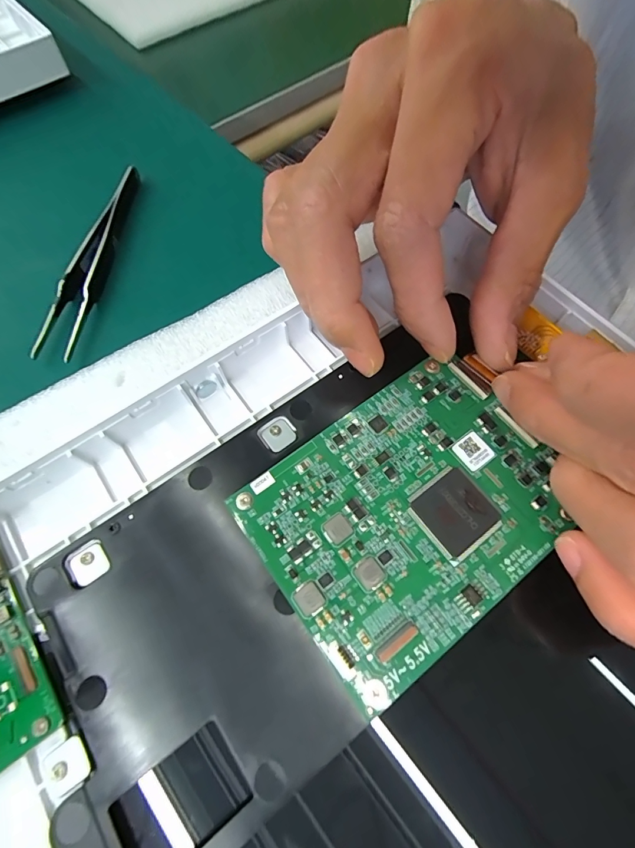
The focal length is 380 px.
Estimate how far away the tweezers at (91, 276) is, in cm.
17.8
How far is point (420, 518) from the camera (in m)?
0.115
